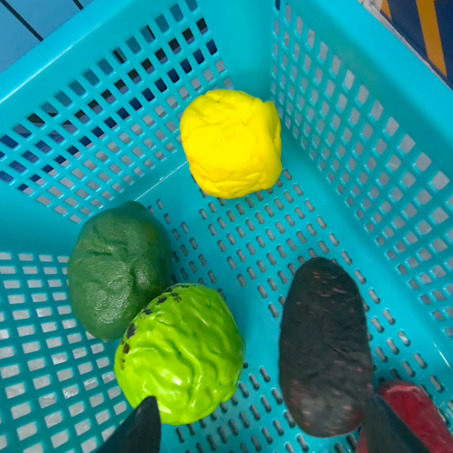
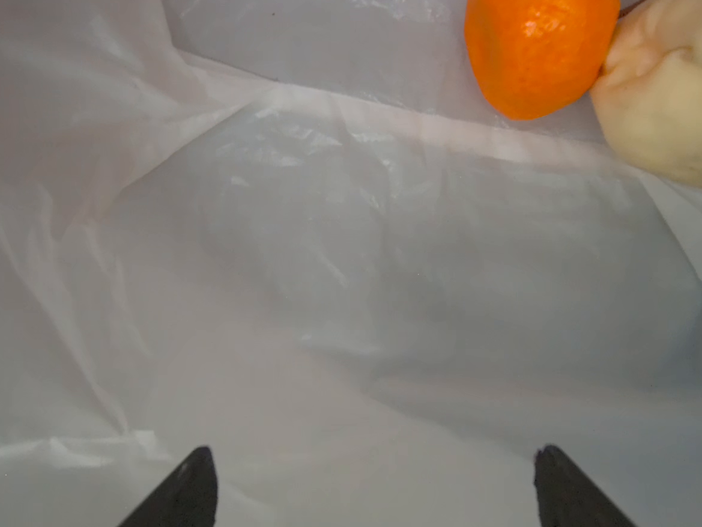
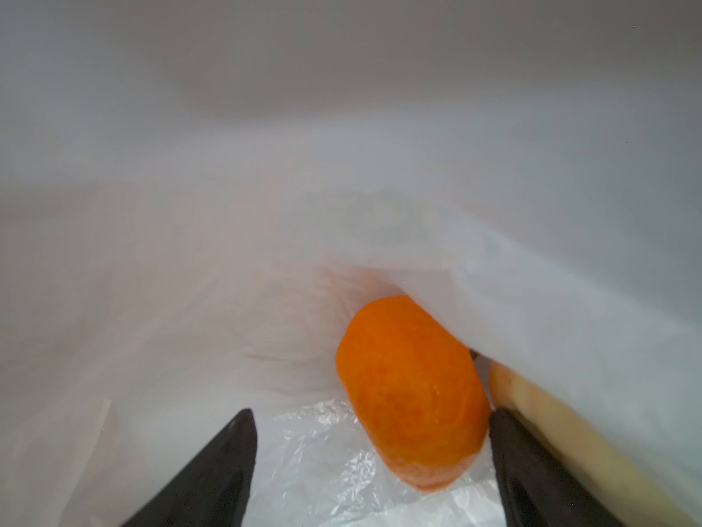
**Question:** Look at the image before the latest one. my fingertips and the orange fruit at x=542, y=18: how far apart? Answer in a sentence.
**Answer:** The distance from the fingertips to the orange fruit at x=542, y=18 is 14.5 cm.

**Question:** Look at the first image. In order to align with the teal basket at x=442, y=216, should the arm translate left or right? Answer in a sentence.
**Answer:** The teal basket at x=442, y=216 is positioned to the gripper's right.

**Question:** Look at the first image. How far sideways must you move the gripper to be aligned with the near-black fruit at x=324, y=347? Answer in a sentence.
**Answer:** Relative to the jaws, the side-to-side position of the near-black fruit at x=324, y=347 is 3.0 cm to the right.

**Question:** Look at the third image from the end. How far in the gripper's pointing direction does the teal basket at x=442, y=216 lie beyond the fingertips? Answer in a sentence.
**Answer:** The along-axis distance from the fingertips to the teal basket at x=442, y=216 works out to 6.8 cm.

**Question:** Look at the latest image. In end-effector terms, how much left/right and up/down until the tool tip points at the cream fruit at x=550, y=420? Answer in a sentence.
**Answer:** To line the gripper up with the cream fruit at x=550, y=420, it should move 4.5 cm to the right and 1.8 cm up.

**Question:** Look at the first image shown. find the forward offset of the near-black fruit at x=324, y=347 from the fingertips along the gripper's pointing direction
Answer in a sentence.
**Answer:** The remaining forward travel before the fingers are even with the near-black fruit at x=324, y=347 is 5.0 cm.

